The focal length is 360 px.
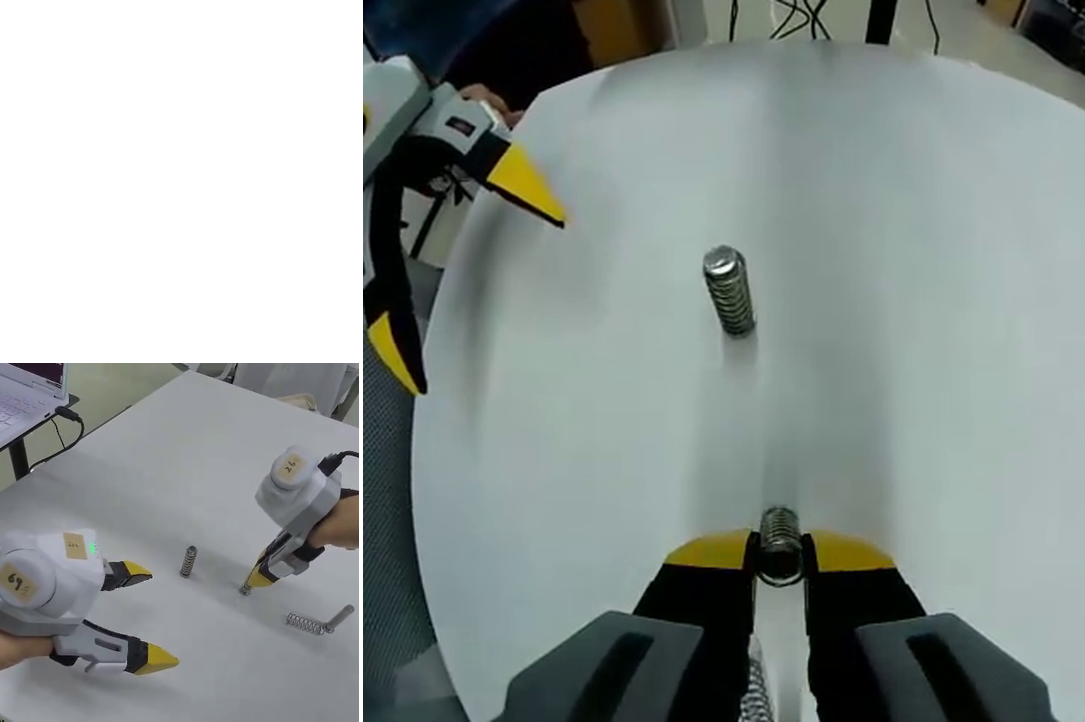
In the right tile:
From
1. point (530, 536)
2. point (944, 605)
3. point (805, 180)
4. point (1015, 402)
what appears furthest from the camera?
point (805, 180)

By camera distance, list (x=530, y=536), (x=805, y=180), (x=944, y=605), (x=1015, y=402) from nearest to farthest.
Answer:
(x=944, y=605) < (x=1015, y=402) < (x=530, y=536) < (x=805, y=180)

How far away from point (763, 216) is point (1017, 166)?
0.724 feet

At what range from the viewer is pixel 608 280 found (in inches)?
7.68

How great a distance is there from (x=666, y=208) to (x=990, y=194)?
218 mm

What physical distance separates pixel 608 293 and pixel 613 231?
0.04 metres

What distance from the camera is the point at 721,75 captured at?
25.1cm

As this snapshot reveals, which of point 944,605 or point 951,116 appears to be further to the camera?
point 951,116

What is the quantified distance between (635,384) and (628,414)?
15 mm

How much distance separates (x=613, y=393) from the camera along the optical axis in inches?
6.88

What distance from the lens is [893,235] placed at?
177mm

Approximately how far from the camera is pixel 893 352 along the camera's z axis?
6.25 inches

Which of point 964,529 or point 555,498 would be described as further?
point 555,498

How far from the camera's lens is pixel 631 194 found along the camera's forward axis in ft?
0.70

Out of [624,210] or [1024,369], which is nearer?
[1024,369]

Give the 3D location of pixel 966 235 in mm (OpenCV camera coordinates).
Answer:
(143, -79, 171)

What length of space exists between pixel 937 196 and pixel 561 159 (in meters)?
0.29

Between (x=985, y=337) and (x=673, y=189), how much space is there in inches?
8.00

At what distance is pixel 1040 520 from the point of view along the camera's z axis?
0.12 meters

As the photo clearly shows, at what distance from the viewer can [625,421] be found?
0.17 metres

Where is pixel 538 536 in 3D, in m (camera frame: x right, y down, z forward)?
(-0.104, 0.091, 0.160)

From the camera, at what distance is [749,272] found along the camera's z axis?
18.2cm

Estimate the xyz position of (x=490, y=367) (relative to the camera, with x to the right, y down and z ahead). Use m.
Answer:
(-0.149, 0.002, 0.194)
